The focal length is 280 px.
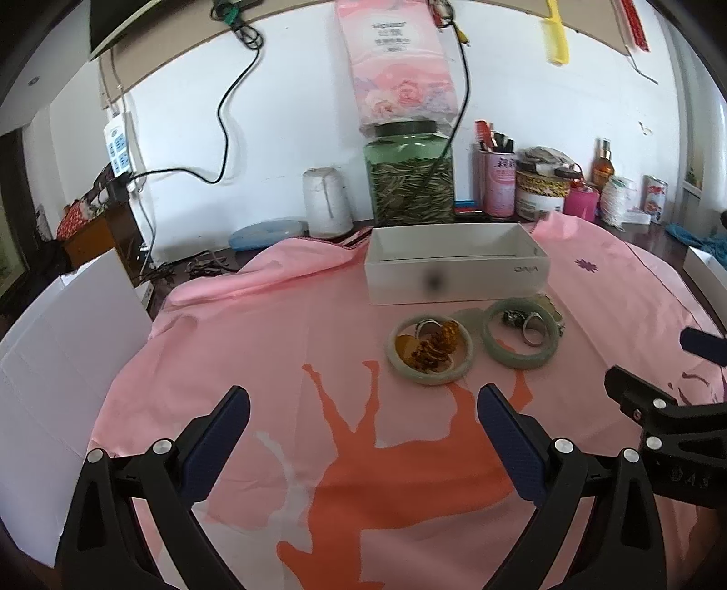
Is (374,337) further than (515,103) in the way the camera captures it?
No

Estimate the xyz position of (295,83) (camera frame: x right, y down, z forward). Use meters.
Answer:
(-0.115, -0.376, 0.342)

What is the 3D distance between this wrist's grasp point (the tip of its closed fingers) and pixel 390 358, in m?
0.079

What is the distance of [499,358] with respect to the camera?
7.74 inches

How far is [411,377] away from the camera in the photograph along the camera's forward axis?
0.637 feet

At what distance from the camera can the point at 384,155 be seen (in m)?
0.320

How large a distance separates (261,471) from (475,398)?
0.506 ft

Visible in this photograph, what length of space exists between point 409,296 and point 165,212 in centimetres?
54.6

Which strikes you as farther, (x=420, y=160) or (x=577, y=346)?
(x=420, y=160)

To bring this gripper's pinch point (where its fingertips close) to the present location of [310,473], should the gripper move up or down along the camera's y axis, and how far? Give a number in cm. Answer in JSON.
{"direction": "down", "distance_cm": 6.8}

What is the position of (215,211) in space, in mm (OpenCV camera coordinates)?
(-297, -194, 477)

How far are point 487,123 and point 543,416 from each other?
0.478m

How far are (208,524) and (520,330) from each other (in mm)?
285

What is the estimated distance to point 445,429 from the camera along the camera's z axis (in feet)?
0.539

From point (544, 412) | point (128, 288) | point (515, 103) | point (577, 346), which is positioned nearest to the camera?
point (544, 412)

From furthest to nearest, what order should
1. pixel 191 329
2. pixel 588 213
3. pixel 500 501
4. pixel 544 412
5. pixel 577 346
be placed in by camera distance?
pixel 588 213 > pixel 191 329 > pixel 577 346 > pixel 544 412 > pixel 500 501

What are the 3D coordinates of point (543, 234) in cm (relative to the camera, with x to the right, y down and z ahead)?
(26.5, -11.1, 34.3)

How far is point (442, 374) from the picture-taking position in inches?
7.52

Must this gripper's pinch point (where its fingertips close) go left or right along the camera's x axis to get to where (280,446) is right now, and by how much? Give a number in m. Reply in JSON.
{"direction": "left", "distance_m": 0.057}

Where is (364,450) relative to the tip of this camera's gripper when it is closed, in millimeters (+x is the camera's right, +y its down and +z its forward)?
(0, 55, 30)

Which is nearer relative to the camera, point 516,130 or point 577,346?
point 577,346

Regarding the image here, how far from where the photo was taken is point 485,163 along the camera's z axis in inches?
15.43

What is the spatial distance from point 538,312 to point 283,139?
45.9cm

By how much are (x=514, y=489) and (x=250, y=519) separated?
0.158 m

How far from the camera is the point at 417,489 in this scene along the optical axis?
0.134m

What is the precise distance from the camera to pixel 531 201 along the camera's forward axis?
39.5 centimetres

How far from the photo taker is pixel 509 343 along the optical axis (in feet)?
0.695
